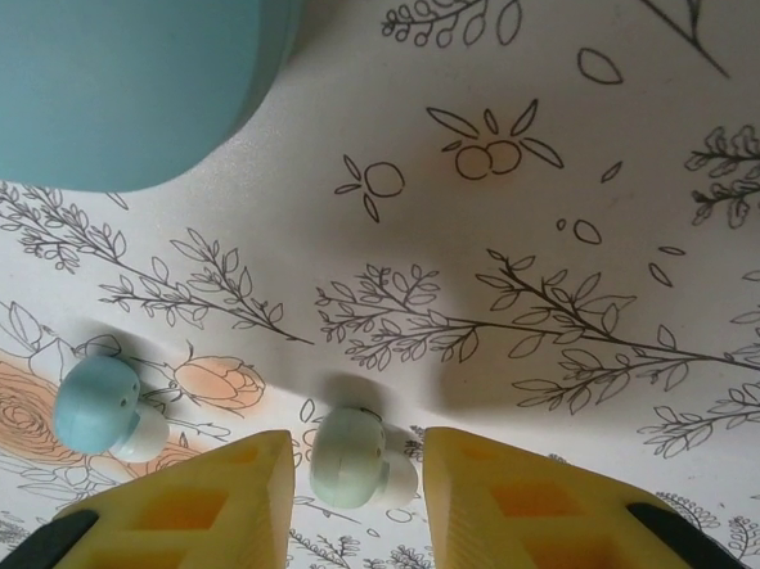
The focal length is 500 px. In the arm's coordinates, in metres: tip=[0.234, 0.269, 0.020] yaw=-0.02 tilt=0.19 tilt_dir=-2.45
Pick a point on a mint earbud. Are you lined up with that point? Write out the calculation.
Mint earbud: pixel (351, 457)
Going straight down, the gripper lands at: (359, 447)
Gap right in the picture ≈ -0.001 m
Gap up in the picture ≈ -0.002 m
Picture right, in the arm's axes = (cos(yaw), sin(yaw)) = (cos(-0.02), sin(-0.02)) = (1.000, -0.020)
Picture up, in the arm's axes = (-sin(yaw), cos(yaw)) = (0.020, 1.000)
Move = gap right × picture right + gap up × picture up = -0.001 × (1.000, -0.020) + (-0.002) × (0.020, 1.000) = (-0.001, -0.002) m
Goal = tip + move = (0.234, 0.269) + (-0.001, -0.002) = (0.233, 0.267) m
Distance to move = √((-0.001)² + (-0.002)²) = 0.002 m
Lined up (within 0.02 m)? 0.002 < 0.02, so yes
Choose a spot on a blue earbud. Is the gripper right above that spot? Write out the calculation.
Blue earbud: pixel (97, 405)
Going straight down, the gripper lands at: (359, 447)
Gap right in the picture ≈ -0.049 m
Gap up in the picture ≈ 0.007 m
Picture right, in the arm's axes = (cos(yaw), sin(yaw)) = (cos(-0.02), sin(-0.02)) = (1.000, -0.020)
Picture up, in the arm's axes = (-sin(yaw), cos(yaw)) = (0.020, 1.000)
Move = gap right × picture right + gap up × picture up = -0.049 × (1.000, -0.020) + 0.007 × (0.020, 1.000) = (-0.049, 0.008) m
Goal = tip + move = (0.234, 0.269) + (-0.049, 0.008) = (0.185, 0.277) m
Distance to move = √((-0.049)² + 0.008²) = 0.050 m
Lined up (within 0.02 m)? 0.050 ≥ 0.02, so no
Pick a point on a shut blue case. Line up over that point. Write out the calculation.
Shut blue case: pixel (104, 57)
Going straight down, the gripper lands at: (359, 447)
Gap right in the picture ≈ -0.019 m
Gap up in the picture ≈ 0.072 m
Picture right, in the arm's axes = (cos(yaw), sin(yaw)) = (cos(-0.02), sin(-0.02)) = (1.000, -0.020)
Picture up, in the arm's axes = (-sin(yaw), cos(yaw)) = (0.020, 1.000)
Move = gap right × picture right + gap up × picture up = -0.019 × (1.000, -0.020) + 0.072 × (0.020, 1.000) = (-0.018, 0.072) m
Goal = tip + move = (0.234, 0.269) + (-0.018, 0.072) = (0.216, 0.341) m
Distance to move = √((-0.018)² + 0.072²) = 0.074 m
Lined up before the move (within 0.02 m)? 0.074 ≥ 0.02, so no
